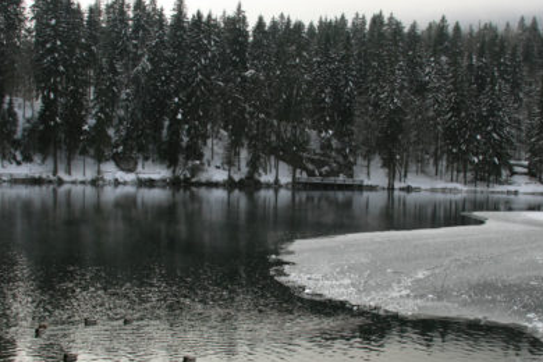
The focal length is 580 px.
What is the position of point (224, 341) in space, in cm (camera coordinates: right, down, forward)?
(-126, 437, 1563)

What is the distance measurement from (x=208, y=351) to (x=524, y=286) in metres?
13.2

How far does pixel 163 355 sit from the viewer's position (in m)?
14.4

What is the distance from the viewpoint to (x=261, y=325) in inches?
680

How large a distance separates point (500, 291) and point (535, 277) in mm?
2555

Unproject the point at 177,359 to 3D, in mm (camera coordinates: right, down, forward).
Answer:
(-2304, 4389, 14113)

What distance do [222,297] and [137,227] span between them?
1905 cm

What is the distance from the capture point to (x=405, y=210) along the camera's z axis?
5669 cm

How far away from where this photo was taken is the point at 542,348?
15.7m

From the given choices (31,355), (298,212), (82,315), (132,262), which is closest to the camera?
(31,355)

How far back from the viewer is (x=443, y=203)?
66.6 m

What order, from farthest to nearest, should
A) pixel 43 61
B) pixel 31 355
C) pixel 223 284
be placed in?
pixel 43 61 → pixel 223 284 → pixel 31 355

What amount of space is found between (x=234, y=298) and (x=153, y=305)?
2.86 metres

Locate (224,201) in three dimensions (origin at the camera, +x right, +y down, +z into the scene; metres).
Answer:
(-4.94, 2.19, 61.99)

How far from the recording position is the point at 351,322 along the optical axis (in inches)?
704

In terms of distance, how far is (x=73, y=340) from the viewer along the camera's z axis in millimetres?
15352

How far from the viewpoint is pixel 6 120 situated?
254ft

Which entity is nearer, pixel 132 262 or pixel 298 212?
pixel 132 262

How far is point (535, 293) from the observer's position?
21.0m

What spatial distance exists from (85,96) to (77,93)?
6.90ft

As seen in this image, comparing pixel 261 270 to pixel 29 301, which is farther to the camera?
pixel 261 270

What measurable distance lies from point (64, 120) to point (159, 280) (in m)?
58.1

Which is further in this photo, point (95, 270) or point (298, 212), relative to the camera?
point (298, 212)
